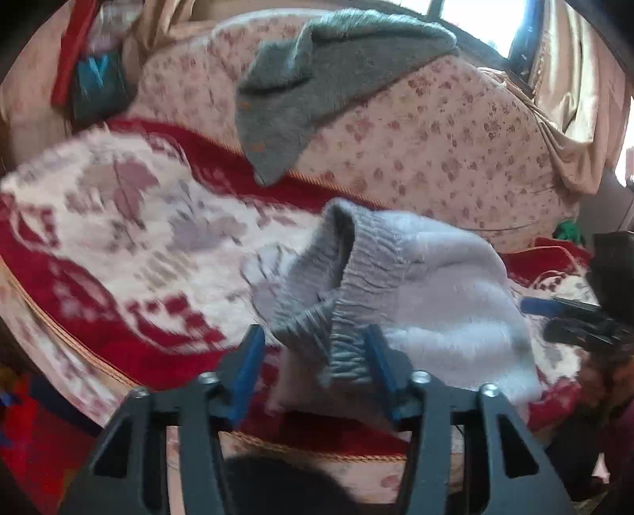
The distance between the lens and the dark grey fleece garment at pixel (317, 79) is 17.1in.
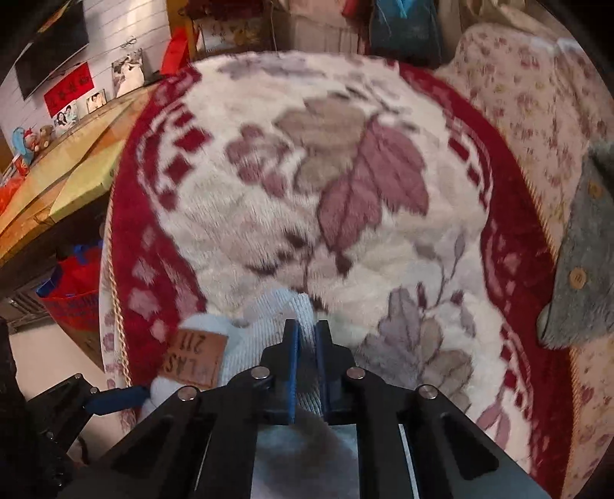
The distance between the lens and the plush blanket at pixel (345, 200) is 7.0in.
